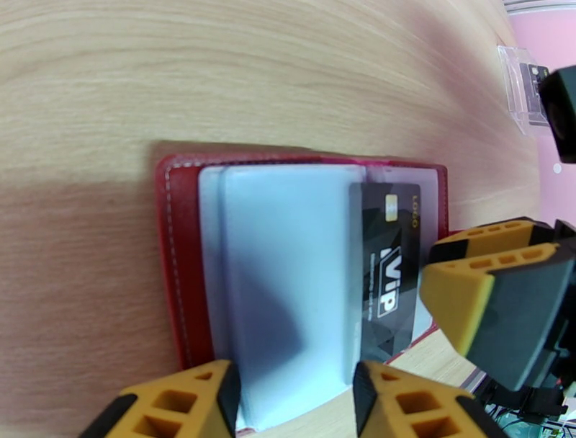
**Question:** Is the camera more than 20 centimetres away from point (181,59)? Answer in JSON.
**Answer:** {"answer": false}

**Question:** In terms of distance from the camera, does point (451,400) exceed point (443,210)? Answer in JSON.
**Answer:** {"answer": false}

**Question:** Depth estimate for point (229,152), please. (Unit: centimeters) A rough figure will do. Answer in JSON.
**Answer:** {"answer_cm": 9}

**Question:** Range to point (270,19)? (Unit: centimeters) A rough figure will do. Answer in JSON.
**Answer:** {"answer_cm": 9}

**Question:** depth of point (173,258)
(Unit: centimeters) A rough figure will do. Answer in JSON.
**Answer:** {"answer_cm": 8}

